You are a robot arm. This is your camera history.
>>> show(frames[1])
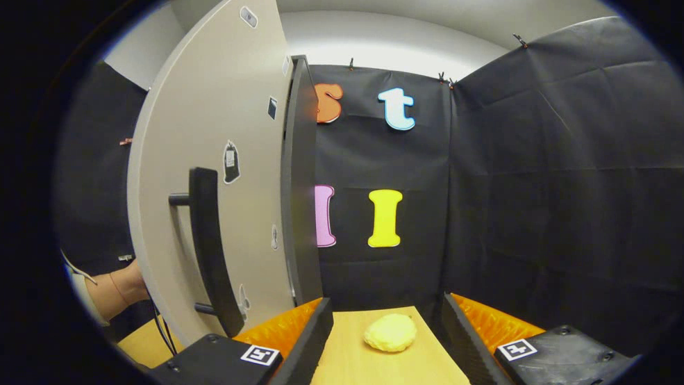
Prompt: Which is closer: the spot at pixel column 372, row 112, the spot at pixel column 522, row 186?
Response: spot at pixel column 522, row 186

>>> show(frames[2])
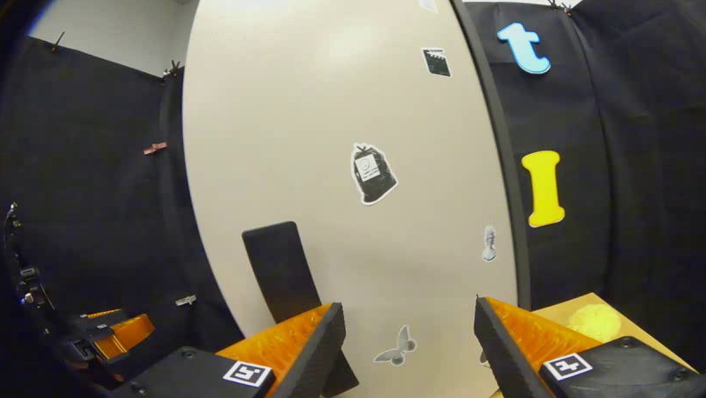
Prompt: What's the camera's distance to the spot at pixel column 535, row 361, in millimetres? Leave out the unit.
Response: 62

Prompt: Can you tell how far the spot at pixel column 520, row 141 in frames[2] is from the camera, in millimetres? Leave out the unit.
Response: 362

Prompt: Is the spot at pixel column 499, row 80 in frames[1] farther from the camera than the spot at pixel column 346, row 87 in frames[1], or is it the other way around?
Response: spot at pixel column 346, row 87 in frames[1]

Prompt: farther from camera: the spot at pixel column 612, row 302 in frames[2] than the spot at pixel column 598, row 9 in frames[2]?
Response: yes

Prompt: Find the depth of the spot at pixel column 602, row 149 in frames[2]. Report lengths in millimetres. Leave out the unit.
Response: 327

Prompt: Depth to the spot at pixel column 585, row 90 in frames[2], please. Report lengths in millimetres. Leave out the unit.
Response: 324

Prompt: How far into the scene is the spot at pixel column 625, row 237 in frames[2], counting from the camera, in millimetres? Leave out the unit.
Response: 299

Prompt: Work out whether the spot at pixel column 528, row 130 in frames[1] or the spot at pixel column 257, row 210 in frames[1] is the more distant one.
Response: spot at pixel column 528, row 130 in frames[1]

